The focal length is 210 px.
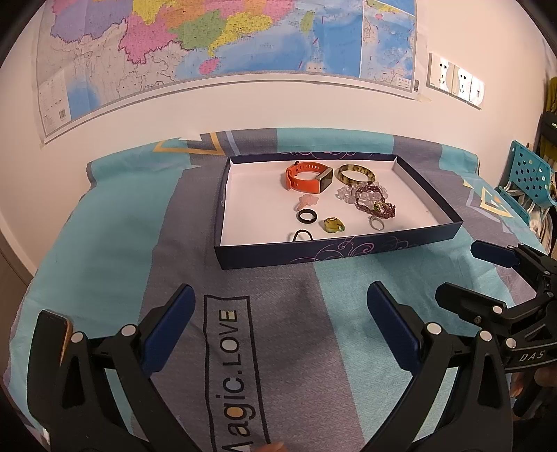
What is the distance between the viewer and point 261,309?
0.17m

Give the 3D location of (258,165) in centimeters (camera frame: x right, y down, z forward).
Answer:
(-3.4, -9.0, 32.0)

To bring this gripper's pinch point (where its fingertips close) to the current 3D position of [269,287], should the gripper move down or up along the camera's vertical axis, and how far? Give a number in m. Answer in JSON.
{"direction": "down", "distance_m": 0.021}

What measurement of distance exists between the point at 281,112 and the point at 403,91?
0.27 m

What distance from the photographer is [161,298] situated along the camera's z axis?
165 millimetres

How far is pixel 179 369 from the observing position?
12.0cm

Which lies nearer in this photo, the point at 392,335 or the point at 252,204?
the point at 392,335

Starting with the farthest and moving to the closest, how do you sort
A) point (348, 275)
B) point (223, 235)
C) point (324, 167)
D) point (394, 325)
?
point (324, 167) > point (223, 235) > point (348, 275) > point (394, 325)

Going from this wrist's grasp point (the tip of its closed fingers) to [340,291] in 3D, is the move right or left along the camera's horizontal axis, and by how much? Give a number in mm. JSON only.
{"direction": "right", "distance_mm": 53}

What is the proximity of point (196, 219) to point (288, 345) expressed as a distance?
0.18m

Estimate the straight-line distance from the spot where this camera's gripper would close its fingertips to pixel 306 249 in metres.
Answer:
0.06

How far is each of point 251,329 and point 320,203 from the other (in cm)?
17.5

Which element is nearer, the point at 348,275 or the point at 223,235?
the point at 348,275

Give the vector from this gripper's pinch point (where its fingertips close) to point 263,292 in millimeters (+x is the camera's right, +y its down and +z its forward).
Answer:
(-14, 24, 47)

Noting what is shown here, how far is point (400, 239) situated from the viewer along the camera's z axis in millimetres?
199

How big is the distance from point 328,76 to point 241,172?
24.3cm

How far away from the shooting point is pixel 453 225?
20.0cm

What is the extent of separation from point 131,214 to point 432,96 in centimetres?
64.0

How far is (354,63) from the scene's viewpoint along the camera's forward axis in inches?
11.78

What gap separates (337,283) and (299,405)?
11.2cm

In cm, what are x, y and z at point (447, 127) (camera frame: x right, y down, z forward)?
(43.3, -25.1, 38.6)

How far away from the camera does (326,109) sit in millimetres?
362

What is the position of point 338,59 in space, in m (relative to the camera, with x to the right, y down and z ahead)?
(0.107, -0.301, 0.296)

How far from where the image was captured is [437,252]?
0.21 m

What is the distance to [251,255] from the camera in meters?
0.18

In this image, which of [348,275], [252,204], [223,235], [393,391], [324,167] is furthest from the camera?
[324,167]

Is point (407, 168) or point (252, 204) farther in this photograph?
point (407, 168)
